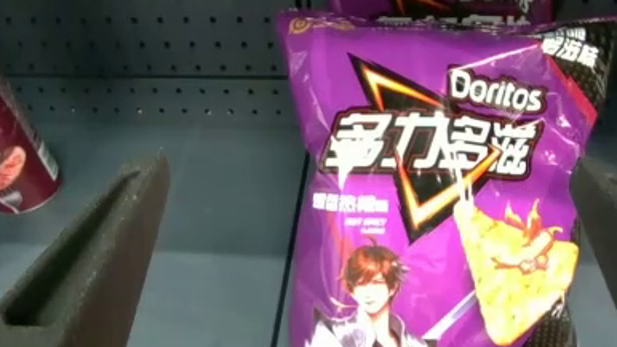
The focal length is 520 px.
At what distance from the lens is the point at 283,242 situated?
0.441 m

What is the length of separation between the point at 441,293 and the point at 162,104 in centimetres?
36.7

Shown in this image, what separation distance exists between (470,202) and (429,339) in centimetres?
8.1

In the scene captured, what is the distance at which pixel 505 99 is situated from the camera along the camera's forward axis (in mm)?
294

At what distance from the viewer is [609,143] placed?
1.646 feet

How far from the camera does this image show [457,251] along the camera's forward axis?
0.283 meters

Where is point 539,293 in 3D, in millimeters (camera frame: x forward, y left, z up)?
(284, -128, -66)

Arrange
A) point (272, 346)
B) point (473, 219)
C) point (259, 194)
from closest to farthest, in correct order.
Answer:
point (473, 219), point (272, 346), point (259, 194)

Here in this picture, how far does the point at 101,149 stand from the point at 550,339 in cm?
44.8

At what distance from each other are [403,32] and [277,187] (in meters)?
0.225

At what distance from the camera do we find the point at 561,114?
30.6 cm

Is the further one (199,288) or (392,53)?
(199,288)

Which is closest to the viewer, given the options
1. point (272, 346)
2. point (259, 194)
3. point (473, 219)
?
point (473, 219)

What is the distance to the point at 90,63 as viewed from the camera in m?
0.529

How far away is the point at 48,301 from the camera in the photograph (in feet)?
0.272

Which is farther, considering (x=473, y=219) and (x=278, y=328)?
(x=278, y=328)

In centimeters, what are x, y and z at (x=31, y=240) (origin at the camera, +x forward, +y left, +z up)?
(46.7, 24.0, -5.8)

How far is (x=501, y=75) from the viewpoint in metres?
0.289

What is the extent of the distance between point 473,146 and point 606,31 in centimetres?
11.0

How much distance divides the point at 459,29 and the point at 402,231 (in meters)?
0.119

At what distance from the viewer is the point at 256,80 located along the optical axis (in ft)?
1.676

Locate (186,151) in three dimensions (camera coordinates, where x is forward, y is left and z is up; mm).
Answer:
(531, 121, 23)

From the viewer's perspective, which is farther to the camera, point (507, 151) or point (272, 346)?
point (272, 346)
